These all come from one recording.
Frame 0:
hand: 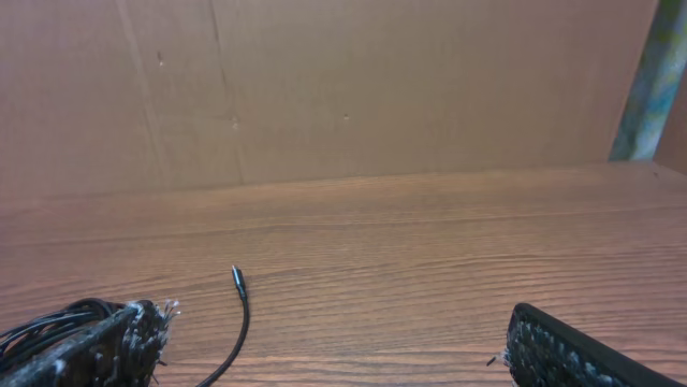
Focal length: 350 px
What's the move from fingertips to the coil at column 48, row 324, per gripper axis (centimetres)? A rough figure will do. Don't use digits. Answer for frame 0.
left: twenty-eight centimetres / down: eighteen centimetres / forward: seventeen centimetres
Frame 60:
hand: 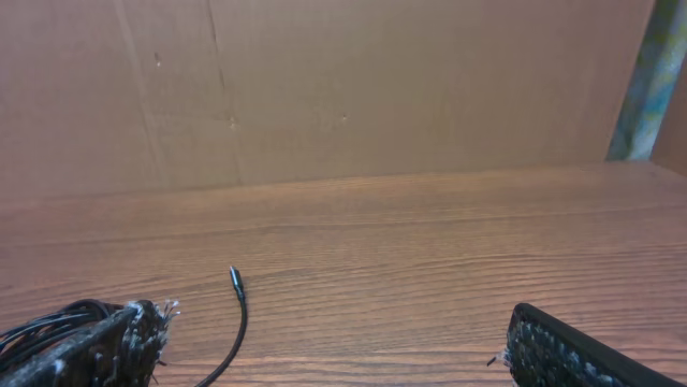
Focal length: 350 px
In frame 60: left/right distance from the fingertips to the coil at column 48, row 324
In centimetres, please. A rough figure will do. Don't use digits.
left: twenty-eight centimetres
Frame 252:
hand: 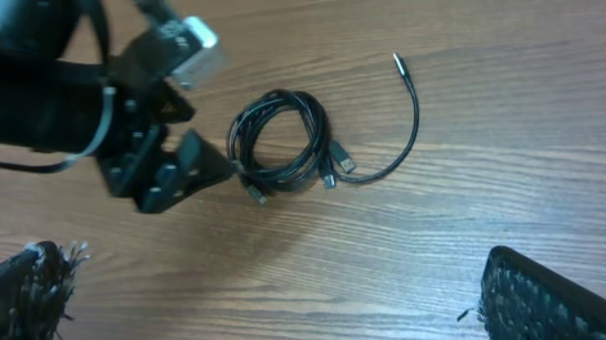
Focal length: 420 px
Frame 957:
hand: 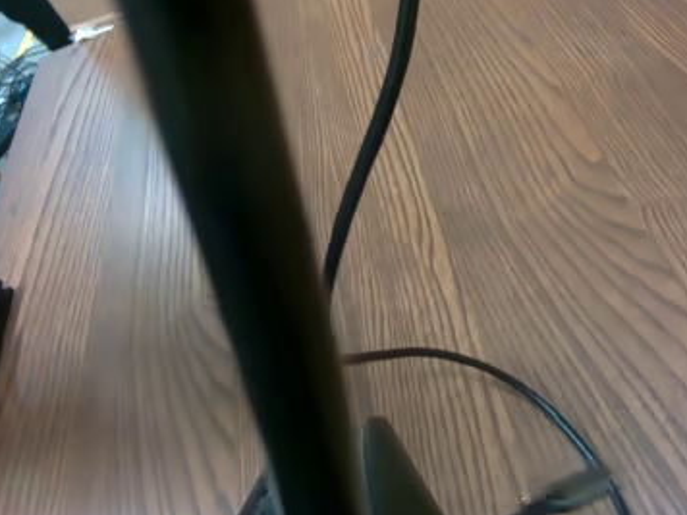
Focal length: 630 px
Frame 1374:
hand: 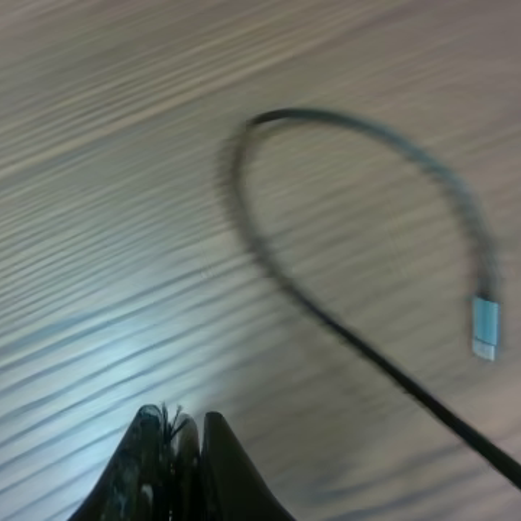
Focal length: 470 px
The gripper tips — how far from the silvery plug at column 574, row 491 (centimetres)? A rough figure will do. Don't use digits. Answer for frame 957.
twenty-six centimetres
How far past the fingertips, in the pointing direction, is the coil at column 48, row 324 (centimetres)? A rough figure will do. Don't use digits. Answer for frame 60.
seventeen centimetres
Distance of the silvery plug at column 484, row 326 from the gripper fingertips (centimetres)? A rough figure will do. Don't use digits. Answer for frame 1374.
twenty centimetres
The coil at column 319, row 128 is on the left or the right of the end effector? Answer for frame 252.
right
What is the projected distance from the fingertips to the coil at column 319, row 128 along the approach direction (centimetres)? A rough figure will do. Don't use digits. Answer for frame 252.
thirty-five centimetres
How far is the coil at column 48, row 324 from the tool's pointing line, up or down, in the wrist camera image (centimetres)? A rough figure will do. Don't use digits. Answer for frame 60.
down: eighteen centimetres
